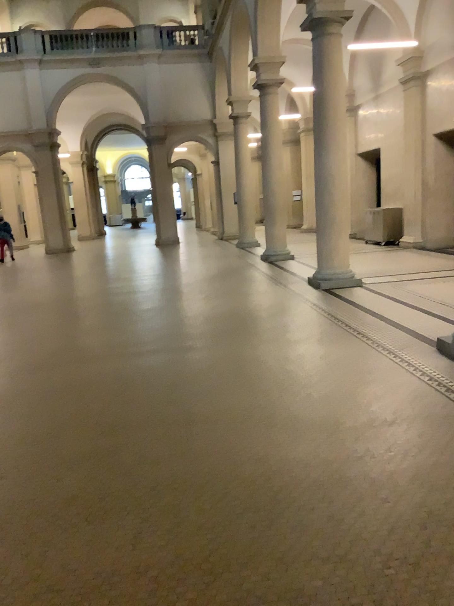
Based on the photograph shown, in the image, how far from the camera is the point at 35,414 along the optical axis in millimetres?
3947

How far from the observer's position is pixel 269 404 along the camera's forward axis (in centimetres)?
384

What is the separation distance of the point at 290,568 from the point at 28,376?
137 inches

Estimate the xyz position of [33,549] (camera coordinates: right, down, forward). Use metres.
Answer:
(-0.90, 1.18, 2.36)

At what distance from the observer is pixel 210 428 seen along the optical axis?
3.51m

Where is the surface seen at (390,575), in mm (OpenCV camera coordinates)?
(675, 1145, 2070)

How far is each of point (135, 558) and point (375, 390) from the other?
7.71 feet

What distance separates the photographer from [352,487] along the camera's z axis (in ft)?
8.86

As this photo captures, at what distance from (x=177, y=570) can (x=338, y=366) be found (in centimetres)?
269

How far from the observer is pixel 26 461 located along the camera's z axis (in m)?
3.21

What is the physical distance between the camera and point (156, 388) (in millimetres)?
4344

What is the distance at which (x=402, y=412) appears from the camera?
3541 mm

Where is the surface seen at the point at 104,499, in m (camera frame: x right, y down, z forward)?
(-0.66, 1.10, 2.73)

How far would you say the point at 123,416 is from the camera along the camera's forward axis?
12.5 ft

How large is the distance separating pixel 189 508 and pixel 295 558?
2.10ft

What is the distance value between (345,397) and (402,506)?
4.50 feet

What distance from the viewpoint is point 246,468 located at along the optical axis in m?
2.96
